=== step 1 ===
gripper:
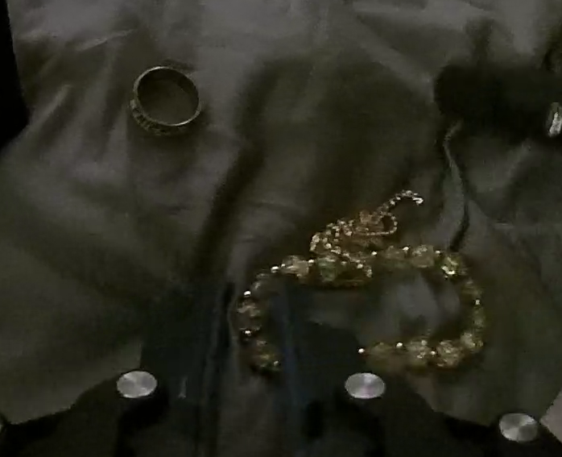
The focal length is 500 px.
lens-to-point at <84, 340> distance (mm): 103
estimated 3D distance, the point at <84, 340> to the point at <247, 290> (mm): 42
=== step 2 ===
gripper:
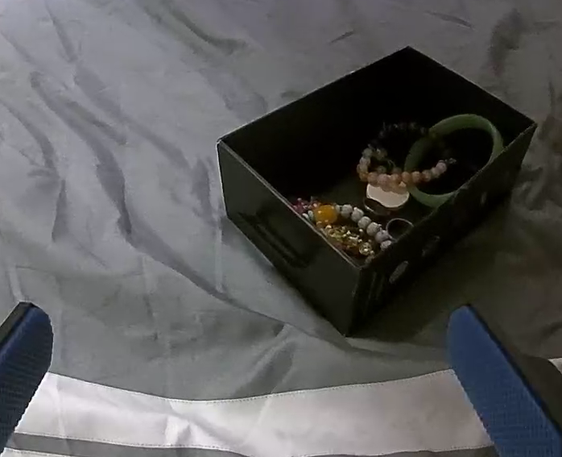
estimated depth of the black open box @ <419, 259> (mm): 274
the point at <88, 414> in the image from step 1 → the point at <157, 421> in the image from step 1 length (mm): 11
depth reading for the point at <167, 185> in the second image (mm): 329
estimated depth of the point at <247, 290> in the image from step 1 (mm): 124
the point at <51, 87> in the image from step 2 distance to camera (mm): 347
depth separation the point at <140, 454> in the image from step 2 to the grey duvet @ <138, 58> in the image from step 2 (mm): 190
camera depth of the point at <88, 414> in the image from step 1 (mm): 71
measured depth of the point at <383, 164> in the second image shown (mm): 356
